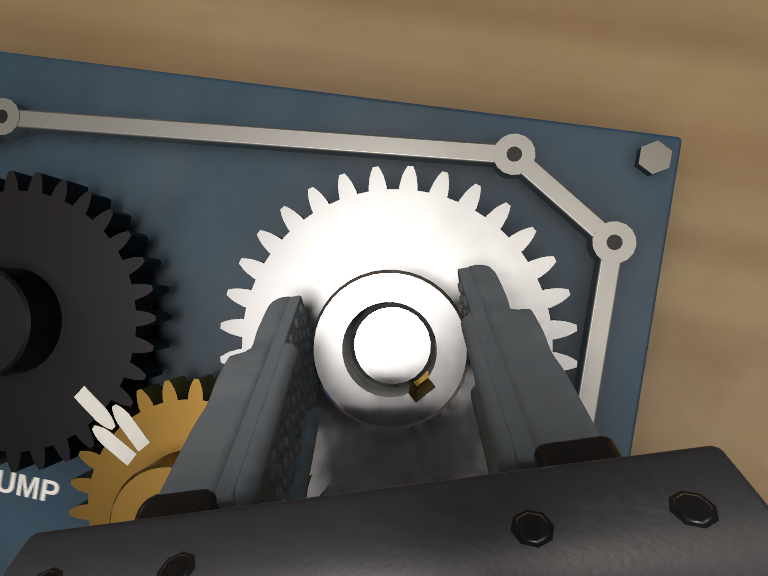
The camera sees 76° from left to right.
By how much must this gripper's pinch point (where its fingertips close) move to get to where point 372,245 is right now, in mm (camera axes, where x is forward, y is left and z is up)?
(10, 5, 24)

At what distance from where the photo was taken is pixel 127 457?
0.19 metres

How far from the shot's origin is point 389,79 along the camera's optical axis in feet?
0.72

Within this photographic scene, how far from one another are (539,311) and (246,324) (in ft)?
0.32

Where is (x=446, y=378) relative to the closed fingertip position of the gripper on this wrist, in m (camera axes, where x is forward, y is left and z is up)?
(-0.008, -0.018, -0.017)

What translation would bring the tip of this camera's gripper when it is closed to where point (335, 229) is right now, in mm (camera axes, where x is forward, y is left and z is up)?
(12, 17, 30)

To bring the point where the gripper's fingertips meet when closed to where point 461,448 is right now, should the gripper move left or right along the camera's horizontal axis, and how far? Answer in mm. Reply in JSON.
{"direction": "right", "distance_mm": 25}

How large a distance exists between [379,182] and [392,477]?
0.322 feet

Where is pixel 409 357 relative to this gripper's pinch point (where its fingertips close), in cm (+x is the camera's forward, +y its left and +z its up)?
(0.6, -0.8, -1.2)

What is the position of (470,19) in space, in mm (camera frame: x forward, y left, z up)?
(216, -38, 119)

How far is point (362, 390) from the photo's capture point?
0.15m

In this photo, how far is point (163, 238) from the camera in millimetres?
209

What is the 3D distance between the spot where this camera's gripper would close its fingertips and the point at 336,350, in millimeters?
18

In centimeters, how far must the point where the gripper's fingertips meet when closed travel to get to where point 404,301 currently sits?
1.1

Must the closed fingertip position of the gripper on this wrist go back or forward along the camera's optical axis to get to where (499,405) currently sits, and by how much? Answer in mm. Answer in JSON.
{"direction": "back", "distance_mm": 63}

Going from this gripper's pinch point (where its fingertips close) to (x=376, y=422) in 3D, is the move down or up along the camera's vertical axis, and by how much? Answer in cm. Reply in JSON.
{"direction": "down", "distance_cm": 3.0}

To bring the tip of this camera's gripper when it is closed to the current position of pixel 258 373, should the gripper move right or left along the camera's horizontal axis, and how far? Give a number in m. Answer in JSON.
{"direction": "left", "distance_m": 0.030}

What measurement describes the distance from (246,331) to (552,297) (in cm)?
10.2

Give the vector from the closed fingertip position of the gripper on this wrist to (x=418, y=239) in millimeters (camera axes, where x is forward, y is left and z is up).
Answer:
(9, -11, 26)

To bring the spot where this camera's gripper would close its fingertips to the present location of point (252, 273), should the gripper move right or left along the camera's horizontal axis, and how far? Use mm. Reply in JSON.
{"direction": "left", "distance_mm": 46}
